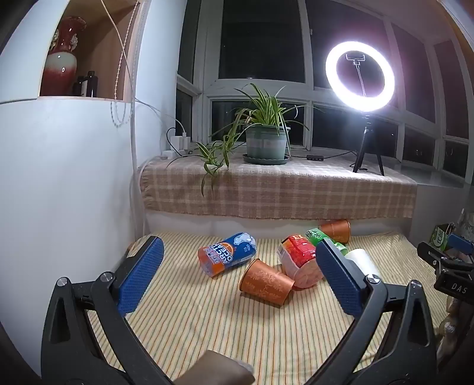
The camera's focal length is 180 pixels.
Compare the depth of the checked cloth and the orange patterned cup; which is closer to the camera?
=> The orange patterned cup.
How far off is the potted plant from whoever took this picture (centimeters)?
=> 52.3cm.
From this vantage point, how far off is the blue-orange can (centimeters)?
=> 35.9cm.
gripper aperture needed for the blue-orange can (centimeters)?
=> 6.1cm.
